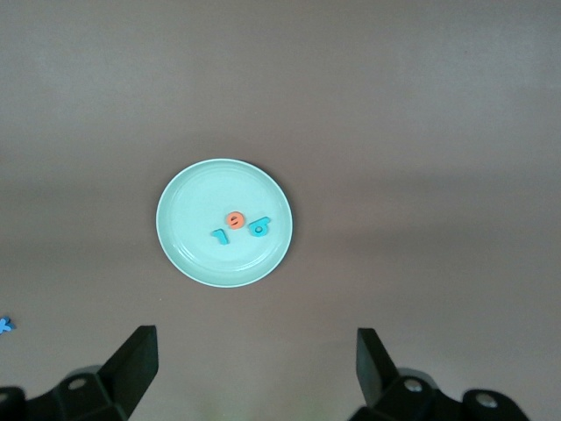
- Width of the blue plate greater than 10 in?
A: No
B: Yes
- A
